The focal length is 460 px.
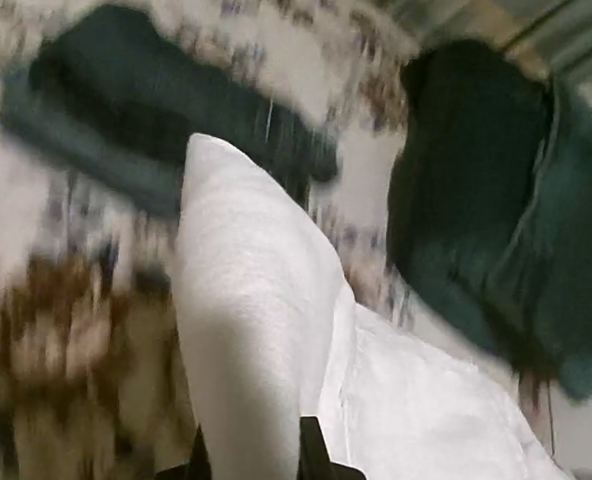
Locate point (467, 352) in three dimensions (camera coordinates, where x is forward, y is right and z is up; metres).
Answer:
(0.754, 0.313, -0.194)

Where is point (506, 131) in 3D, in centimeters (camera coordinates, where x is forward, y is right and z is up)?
(77.7, 40.0, 21.7)

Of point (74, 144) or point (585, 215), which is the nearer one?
point (74, 144)

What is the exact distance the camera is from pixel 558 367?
2.288ft

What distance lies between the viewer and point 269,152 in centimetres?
45.3

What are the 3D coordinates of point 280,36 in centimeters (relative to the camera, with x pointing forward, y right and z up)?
(83.2, -2.3, 40.7)

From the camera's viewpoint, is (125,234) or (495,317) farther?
(495,317)

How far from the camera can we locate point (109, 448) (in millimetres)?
321

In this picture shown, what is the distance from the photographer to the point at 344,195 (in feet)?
2.336

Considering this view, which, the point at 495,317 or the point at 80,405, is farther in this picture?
the point at 495,317

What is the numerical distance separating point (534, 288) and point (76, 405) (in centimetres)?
65.6

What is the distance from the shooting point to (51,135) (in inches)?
14.77

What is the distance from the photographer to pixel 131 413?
350 millimetres

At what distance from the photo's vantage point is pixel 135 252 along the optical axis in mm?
430

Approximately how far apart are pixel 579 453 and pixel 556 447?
2.58 inches

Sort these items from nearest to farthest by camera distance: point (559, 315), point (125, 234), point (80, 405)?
point (80, 405)
point (125, 234)
point (559, 315)

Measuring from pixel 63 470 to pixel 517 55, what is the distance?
6.004 ft

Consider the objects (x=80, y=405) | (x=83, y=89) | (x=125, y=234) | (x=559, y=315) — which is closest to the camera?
(x=80, y=405)

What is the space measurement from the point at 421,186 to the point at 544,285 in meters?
0.259

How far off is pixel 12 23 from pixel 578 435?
52.77 inches

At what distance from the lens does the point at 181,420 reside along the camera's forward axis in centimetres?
37.7

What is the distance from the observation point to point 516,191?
27.90 inches

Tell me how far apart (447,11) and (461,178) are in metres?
1.104
